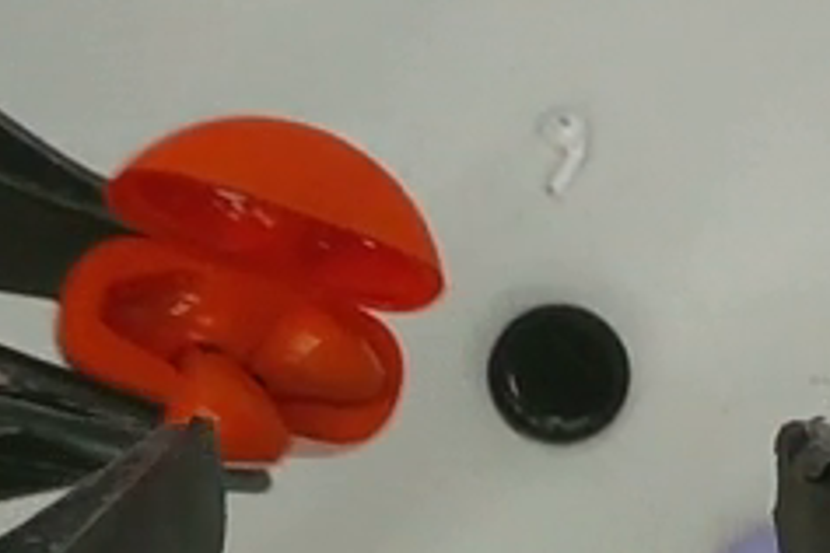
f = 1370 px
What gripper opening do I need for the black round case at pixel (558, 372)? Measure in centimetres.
About 4.7 cm
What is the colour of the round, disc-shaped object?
The round, disc-shaped object is black.
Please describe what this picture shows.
The picture shows an open orange-red case near dark gripper parts, with a round black object and a small white earbud on a pale surface.
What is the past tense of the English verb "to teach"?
The past tense of "to teach" is "taught".
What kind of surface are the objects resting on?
The objects are resting on a plain, light grey or whitish surface.
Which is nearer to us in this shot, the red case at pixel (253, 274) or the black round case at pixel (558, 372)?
The red case
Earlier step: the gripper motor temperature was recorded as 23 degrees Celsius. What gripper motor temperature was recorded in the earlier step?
The recorded gripper motor temperature was 23 degrees Celsius.
